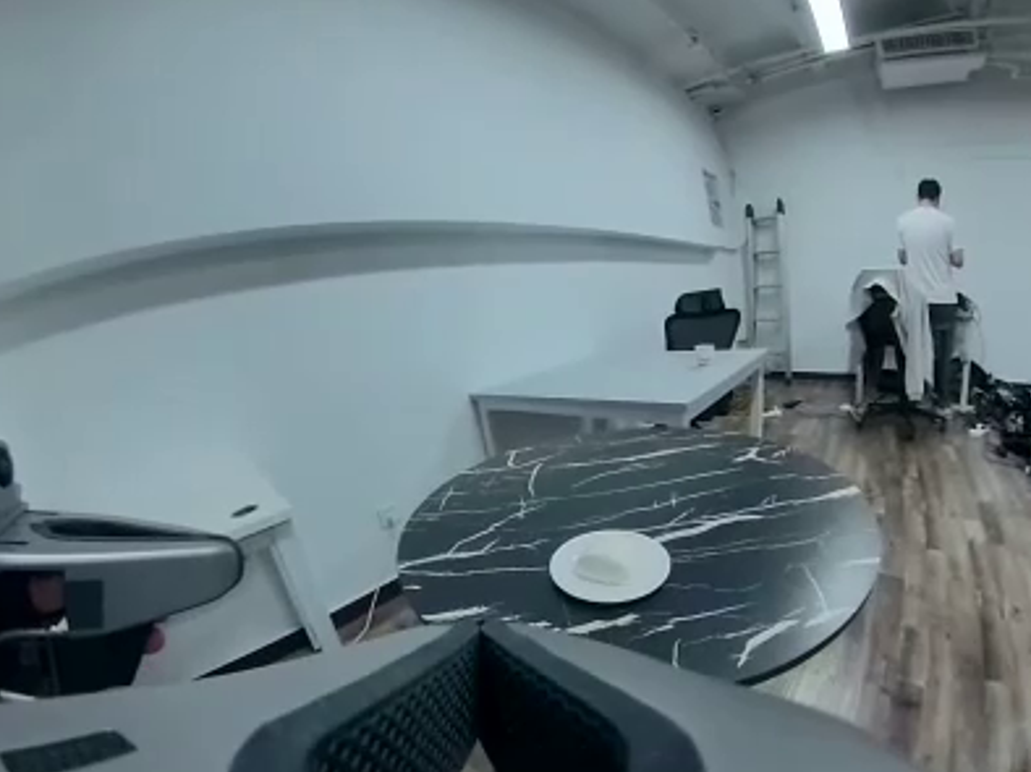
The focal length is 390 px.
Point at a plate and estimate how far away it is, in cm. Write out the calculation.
Location: (608, 566)
Opposite edges: (550, 567), (671, 567)
Apparent size = 671 - 550 = 121 px
Real size: about 15.4 cm
Depth = focal length * real size / apparent size = 390 * 15.4 / 121 = 49.6 cm
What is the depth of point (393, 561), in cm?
156.7
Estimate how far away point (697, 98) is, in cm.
298.1
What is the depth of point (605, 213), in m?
2.131
